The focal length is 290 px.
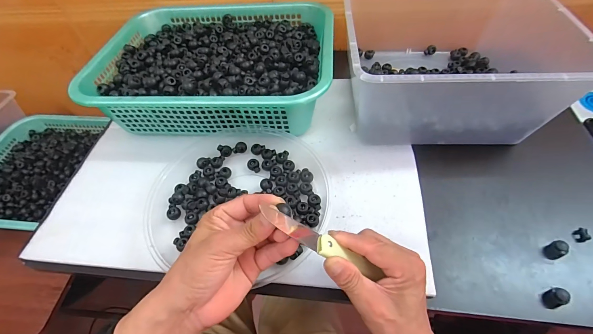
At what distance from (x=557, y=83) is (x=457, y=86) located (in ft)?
0.352

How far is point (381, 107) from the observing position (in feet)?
1.251

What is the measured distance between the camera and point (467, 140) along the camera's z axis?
43.7cm

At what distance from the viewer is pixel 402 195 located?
15.24 inches

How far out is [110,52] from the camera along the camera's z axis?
0.495m

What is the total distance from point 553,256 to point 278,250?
325mm

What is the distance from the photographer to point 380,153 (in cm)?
43.4

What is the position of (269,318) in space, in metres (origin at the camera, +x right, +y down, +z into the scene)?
(-0.046, 0.261, 0.505)

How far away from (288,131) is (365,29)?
297 mm

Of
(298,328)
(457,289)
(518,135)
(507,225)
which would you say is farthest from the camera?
(298,328)

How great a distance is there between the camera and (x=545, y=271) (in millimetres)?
332

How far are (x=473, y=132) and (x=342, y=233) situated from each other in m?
0.276

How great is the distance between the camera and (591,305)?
307 mm

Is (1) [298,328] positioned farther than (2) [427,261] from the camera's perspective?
Yes

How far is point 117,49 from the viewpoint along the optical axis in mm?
512

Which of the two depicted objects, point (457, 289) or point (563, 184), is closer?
point (457, 289)

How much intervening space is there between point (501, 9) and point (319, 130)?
1.253 feet

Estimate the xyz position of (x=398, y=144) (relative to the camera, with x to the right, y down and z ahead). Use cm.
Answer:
(15.4, -3.4, 44.0)

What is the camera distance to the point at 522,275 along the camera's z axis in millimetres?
331

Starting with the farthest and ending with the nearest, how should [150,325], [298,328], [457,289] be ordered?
[298,328], [457,289], [150,325]

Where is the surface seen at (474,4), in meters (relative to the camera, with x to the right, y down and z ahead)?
(0.322, -0.295, 0.529)

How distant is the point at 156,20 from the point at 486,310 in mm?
708
